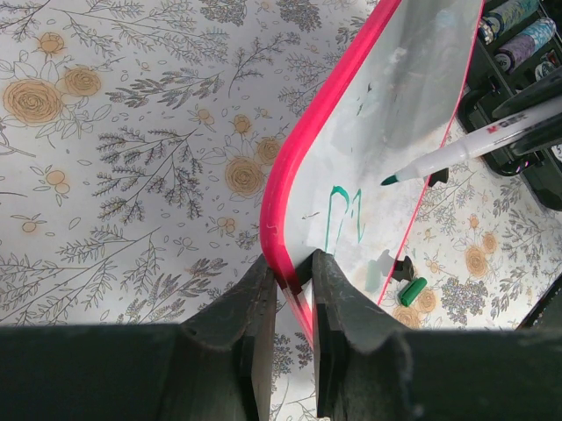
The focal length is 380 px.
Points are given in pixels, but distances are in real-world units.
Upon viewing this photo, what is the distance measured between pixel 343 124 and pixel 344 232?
0.060 m

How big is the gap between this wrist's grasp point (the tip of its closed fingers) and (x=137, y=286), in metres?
0.209

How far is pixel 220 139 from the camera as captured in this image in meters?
0.372

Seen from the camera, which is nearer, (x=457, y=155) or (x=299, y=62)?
(x=457, y=155)

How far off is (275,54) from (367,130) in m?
0.303

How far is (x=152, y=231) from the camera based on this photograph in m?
0.327

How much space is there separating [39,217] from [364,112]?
267 millimetres

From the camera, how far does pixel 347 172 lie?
149 millimetres

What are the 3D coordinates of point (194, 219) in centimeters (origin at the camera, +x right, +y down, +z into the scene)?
(-7.7, 0.8, 34.3)

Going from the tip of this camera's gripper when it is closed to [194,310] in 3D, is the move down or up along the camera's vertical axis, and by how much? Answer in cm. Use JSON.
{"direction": "down", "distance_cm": 6.5}

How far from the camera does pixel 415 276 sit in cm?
43.3

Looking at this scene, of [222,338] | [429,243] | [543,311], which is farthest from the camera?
[543,311]

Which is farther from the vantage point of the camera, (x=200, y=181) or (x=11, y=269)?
(x=200, y=181)

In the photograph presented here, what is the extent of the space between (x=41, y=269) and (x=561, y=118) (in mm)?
332

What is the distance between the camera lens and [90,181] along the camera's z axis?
0.316m

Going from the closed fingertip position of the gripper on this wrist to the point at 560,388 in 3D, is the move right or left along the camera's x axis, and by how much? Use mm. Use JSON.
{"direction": "right", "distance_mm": 16}

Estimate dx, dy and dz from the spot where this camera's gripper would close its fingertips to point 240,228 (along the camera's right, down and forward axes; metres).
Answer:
(-0.045, -0.003, 0.210)

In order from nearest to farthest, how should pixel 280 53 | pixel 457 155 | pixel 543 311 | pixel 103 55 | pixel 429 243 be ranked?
pixel 457 155
pixel 103 55
pixel 280 53
pixel 429 243
pixel 543 311

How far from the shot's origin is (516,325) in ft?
1.594

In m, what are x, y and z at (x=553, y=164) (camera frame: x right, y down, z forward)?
(0.392, -0.067, 0.516)

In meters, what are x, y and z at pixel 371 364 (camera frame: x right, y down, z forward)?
(0.010, 0.017, 0.042)

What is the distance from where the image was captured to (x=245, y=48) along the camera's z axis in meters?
0.408

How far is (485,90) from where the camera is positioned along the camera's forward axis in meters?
0.526

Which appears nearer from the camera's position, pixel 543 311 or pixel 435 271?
pixel 435 271

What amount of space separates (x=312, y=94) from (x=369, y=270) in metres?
0.252

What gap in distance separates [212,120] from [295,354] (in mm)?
238

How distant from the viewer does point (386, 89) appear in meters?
0.162
